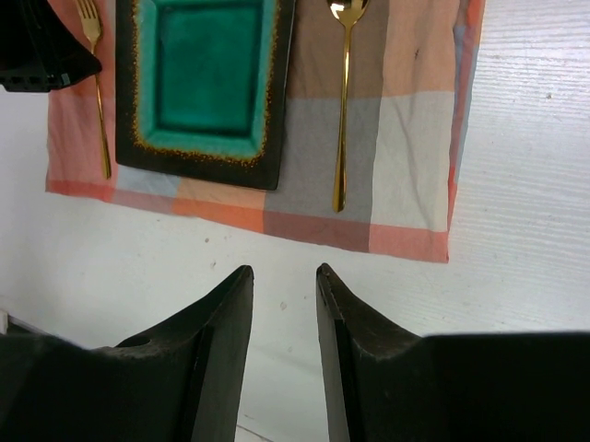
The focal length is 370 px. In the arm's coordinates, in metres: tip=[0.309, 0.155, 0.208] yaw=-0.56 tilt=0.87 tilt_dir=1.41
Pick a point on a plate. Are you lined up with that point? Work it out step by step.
Plate: at (201, 63)
Where the gripper would land, going straight down: (378, 228)
Offset right in the image ≈ -0.169 m
Offset up in the image ≈ 0.156 m
Image right, in the arm's axes = (cos(yaw), sin(yaw)) = (cos(-0.56), sin(-0.56)) = (0.847, -0.531)
Image up, in the arm's axes = (-sin(yaw), cos(yaw)) = (0.531, 0.847)
Move = offset right × image right + offset up × image up = -0.169 × (0.847, -0.531) + 0.156 × (0.531, 0.847) = (-0.060, 0.222) m
Target = tip + move = (0.309, 0.155) + (-0.060, 0.222) = (0.249, 0.377) m
Distance to move = √((-0.060)² + 0.222²) = 0.230 m
Lined up (within 0.02 m)? 0.230 ≥ 0.02, so no
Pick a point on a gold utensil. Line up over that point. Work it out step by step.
Gold utensil: at (90, 16)
Where the gripper would land, going straight down: (378, 228)
Offset right in the image ≈ -0.309 m
Offset up in the image ≈ 0.226 m
Image right, in the arm's axes = (cos(yaw), sin(yaw)) = (cos(-0.56), sin(-0.56)) = (0.847, -0.531)
Image up, in the arm's axes = (-sin(yaw), cos(yaw)) = (0.531, 0.847)
Move = offset right × image right + offset up × image up = -0.309 × (0.847, -0.531) + 0.226 × (0.531, 0.847) = (-0.142, 0.356) m
Target = tip + move = (0.309, 0.155) + (-0.142, 0.356) = (0.167, 0.511) m
Distance to move = √((-0.142)² + 0.356²) = 0.383 m
Lined up already (within 0.02 m)? 0.383 ≥ 0.02, so no
